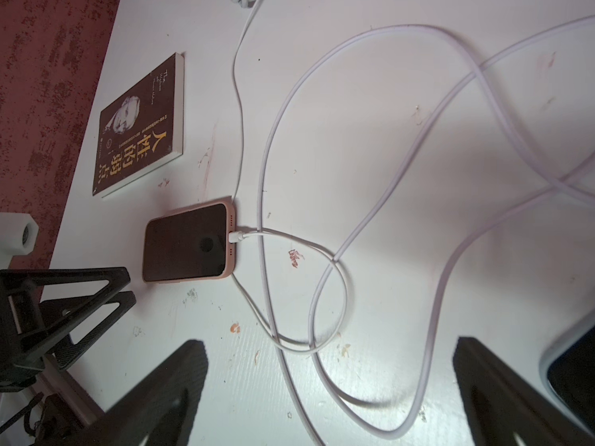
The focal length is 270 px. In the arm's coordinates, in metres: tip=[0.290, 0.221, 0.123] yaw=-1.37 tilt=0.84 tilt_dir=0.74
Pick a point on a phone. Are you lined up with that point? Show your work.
Phone: at (189, 244)
Going straight down, the gripper lands at: (406, 314)
Offset right in the picture ≈ -0.235 m
Offset up in the picture ≈ 0.054 m
Picture right, in the arm's axes = (cos(yaw), sin(yaw)) = (cos(-1.37), sin(-1.37)) = (0.199, -0.980)
Picture up, in the arm's axes = (-sin(yaw), cos(yaw)) = (0.980, 0.199)
Move = offset right × picture right + offset up × picture up = -0.235 × (0.199, -0.980) + 0.054 × (0.980, 0.199) = (0.006, 0.241) m
Target = tip + move = (0.290, 0.221) + (0.006, 0.241) = (0.296, 0.462) m
Distance to move = √(0.006² + 0.241²) = 0.241 m
Lined up (within 0.02 m)? 0.241 ≥ 0.02, so no
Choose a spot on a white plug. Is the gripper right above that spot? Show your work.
White plug: at (237, 235)
Going straight down, the gripper lands at: (406, 314)
Offset right in the picture ≈ -0.161 m
Offset up in the picture ≈ 0.059 m
Picture right, in the arm's axes = (cos(yaw), sin(yaw)) = (cos(-1.37), sin(-1.37)) = (0.199, -0.980)
Picture up, in the arm's axes = (-sin(yaw), cos(yaw)) = (0.980, 0.199)
Move = offset right × picture right + offset up × picture up = -0.161 × (0.199, -0.980) + 0.059 × (0.980, 0.199) = (0.026, 0.170) m
Target = tip + move = (0.290, 0.221) + (0.026, 0.170) = (0.316, 0.391) m
Distance to move = √(0.026² + 0.170²) = 0.172 m
Lined up (within 0.02 m)? 0.172 ≥ 0.02, so no
